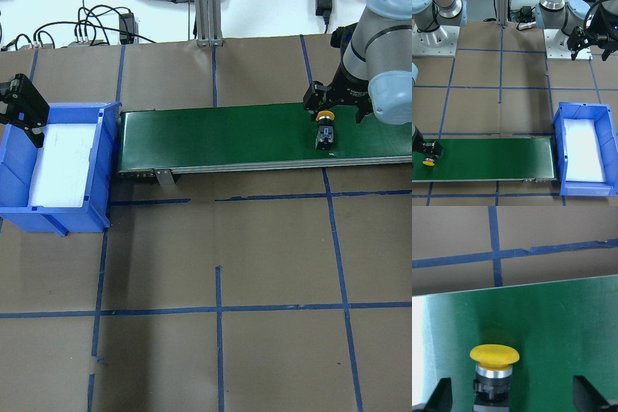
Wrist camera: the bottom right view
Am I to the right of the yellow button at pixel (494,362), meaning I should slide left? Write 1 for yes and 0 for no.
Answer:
1
